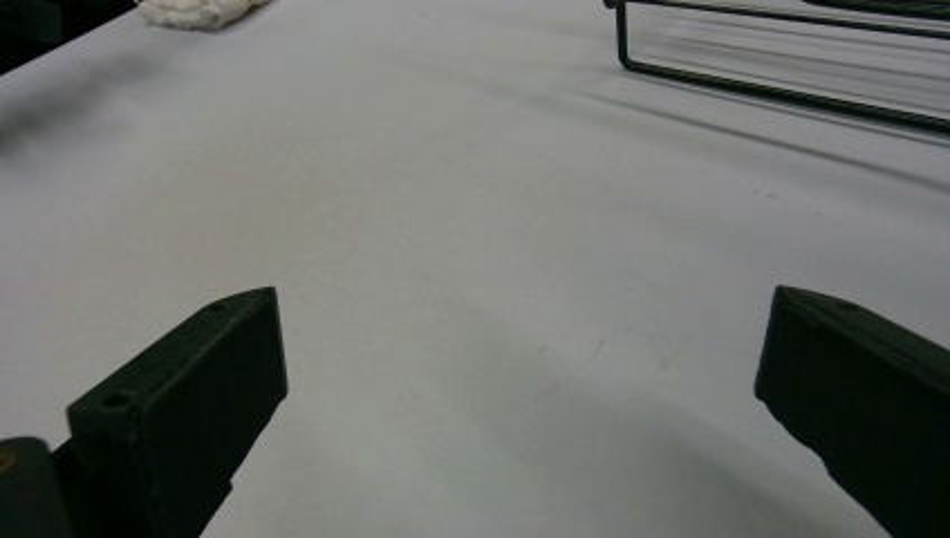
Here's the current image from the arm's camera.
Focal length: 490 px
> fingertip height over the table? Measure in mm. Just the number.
42
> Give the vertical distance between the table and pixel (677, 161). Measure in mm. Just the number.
0
